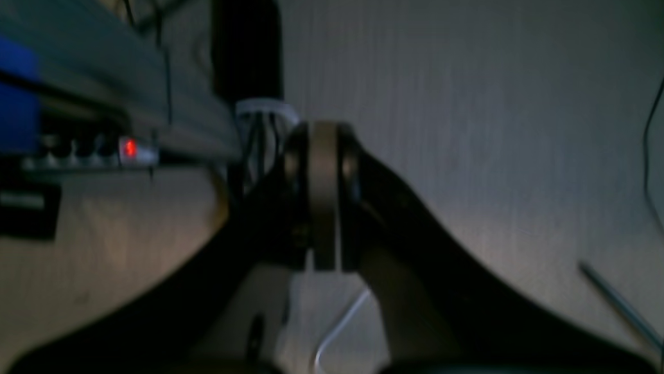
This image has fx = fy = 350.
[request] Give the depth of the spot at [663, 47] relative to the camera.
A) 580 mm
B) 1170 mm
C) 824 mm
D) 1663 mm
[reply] A
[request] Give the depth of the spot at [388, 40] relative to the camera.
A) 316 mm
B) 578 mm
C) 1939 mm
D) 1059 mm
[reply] B
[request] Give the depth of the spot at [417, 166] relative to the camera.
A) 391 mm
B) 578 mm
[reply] B
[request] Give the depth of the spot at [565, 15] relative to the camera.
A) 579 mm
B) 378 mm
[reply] A
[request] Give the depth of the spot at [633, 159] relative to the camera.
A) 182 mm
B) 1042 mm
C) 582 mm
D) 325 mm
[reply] C
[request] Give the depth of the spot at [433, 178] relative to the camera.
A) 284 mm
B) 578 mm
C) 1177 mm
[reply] B
